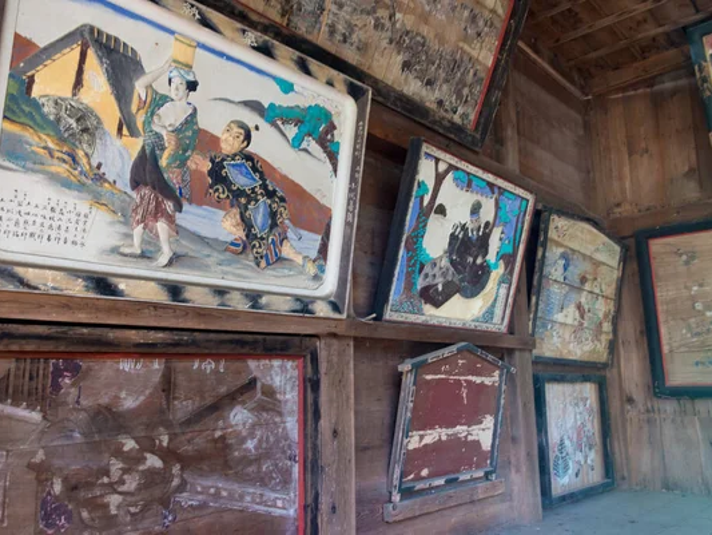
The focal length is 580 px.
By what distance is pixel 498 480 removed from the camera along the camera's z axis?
2821 millimetres

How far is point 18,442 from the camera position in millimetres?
1416

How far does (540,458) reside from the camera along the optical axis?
3204 millimetres

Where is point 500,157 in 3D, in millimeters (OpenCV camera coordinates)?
(816, -623, 3280)

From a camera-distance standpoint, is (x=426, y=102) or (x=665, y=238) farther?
(x=665, y=238)

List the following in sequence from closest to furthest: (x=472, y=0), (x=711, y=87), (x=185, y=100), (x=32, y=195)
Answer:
(x=32, y=195), (x=185, y=100), (x=472, y=0), (x=711, y=87)

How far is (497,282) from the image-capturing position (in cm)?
289

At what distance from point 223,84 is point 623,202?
3.40 m

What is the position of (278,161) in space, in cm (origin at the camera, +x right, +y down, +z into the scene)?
(-26, -36, 195)

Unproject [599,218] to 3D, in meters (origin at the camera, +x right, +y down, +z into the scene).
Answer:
(1.74, -0.35, 4.16)

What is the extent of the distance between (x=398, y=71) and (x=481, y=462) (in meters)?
1.83

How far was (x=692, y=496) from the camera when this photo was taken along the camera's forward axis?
11.8ft

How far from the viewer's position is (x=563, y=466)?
134 inches

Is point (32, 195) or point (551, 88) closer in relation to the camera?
point (32, 195)

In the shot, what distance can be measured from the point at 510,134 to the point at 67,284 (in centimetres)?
261

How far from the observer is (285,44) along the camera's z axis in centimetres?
206

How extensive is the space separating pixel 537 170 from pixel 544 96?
1.91 feet

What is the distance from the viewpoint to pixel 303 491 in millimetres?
1999

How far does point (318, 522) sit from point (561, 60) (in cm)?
358

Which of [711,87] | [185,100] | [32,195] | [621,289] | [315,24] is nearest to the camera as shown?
[32,195]

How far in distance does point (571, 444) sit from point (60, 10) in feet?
11.0

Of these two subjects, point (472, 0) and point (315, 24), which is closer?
point (315, 24)

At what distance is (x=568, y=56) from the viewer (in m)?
4.16
